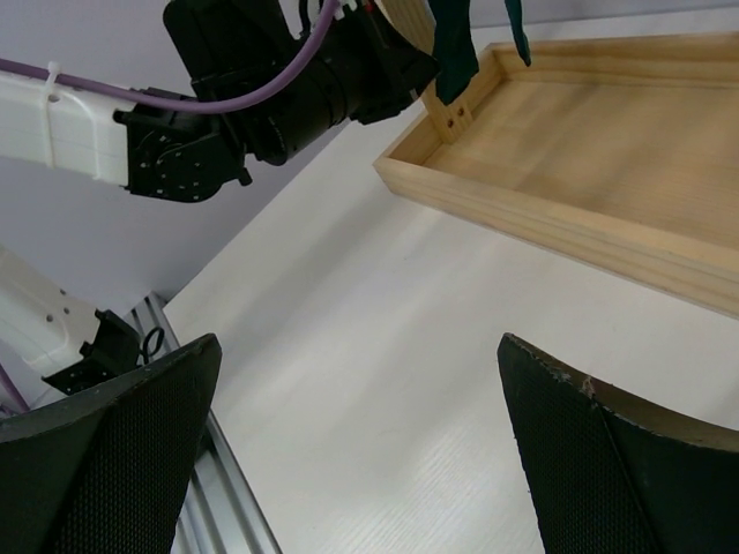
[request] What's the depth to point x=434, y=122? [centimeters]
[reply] About 57.2 cm.
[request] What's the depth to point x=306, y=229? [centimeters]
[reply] About 65.0 cm.
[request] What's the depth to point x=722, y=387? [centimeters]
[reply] About 27.9 cm.
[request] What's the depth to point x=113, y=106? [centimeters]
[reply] About 30.2 cm.
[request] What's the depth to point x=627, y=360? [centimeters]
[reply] About 31.7 cm.
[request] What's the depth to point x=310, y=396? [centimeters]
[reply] About 45.1 cm.
